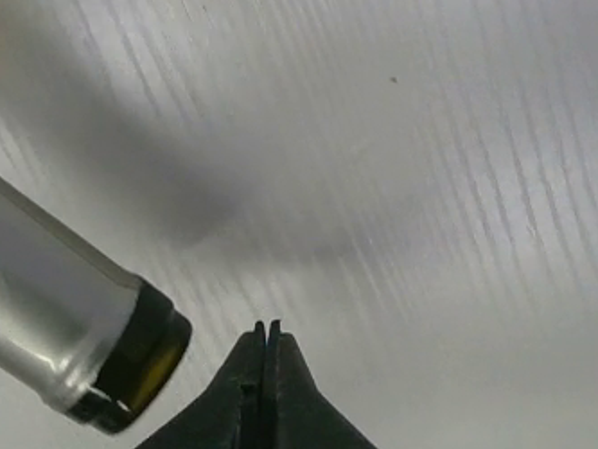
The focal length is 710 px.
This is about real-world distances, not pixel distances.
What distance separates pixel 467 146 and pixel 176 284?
0.075 m

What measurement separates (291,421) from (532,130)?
0.092 m

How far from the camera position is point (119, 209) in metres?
0.164

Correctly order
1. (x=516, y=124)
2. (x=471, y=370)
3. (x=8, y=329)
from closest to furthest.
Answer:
1. (x=8, y=329)
2. (x=516, y=124)
3. (x=471, y=370)

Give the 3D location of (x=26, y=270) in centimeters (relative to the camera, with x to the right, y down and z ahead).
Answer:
(-4.6, 0.8, 11.8)

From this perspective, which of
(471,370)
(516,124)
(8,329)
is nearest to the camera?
(8,329)

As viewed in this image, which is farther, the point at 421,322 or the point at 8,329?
the point at 421,322

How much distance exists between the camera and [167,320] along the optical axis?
0.418 feet

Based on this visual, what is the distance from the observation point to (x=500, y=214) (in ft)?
0.527

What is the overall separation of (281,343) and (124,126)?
6.1 centimetres

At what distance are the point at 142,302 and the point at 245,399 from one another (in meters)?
0.031

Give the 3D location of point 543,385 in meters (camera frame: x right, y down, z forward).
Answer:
(0.062, 0.041, 0.176)

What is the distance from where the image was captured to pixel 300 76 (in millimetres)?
152

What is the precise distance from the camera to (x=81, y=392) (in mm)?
120

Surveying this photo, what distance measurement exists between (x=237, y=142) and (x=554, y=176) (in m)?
0.071

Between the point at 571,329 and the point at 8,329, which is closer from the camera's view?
the point at 8,329

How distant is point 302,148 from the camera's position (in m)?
0.157

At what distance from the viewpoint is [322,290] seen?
0.555 feet

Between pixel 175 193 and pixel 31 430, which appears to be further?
pixel 31 430

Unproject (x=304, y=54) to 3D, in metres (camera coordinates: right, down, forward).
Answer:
(0.001, -0.036, 0.150)

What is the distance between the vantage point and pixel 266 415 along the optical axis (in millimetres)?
98

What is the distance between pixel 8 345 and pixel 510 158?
0.109 meters

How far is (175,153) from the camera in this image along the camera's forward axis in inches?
6.25
